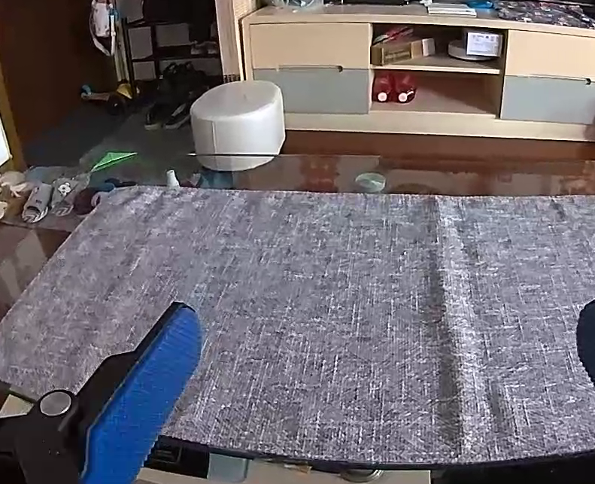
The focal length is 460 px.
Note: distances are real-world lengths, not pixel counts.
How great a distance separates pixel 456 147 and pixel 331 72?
1.834 feet

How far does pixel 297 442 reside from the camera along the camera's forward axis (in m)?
0.353

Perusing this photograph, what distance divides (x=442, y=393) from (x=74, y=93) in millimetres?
2541

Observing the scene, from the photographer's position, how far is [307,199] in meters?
0.652

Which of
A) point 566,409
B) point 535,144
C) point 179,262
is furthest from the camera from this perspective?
point 535,144

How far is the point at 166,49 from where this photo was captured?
2.074 meters

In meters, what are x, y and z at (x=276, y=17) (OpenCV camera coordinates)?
(-0.106, -0.834, 1.608)

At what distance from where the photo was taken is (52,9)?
198.6cm

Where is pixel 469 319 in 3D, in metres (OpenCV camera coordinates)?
(0.167, 0.081, 0.435)

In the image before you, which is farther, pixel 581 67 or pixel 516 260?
pixel 581 67

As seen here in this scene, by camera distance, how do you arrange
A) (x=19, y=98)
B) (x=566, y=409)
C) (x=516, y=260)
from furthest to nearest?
(x=19, y=98), (x=516, y=260), (x=566, y=409)

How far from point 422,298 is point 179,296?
266 millimetres

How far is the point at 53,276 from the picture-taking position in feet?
1.802

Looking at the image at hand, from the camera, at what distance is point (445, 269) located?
19.62 inches

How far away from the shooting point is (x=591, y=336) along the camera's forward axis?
9.4 centimetres

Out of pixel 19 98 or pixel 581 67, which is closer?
pixel 581 67

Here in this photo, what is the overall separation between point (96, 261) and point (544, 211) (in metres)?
0.605

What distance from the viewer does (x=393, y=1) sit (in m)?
1.653

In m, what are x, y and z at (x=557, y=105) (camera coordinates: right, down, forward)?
(0.986, -0.508, 1.511)

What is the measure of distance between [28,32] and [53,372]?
6.920 feet

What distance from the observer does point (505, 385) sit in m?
0.367

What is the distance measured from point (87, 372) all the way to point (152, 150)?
1.471 metres

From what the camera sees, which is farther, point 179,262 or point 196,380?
point 179,262
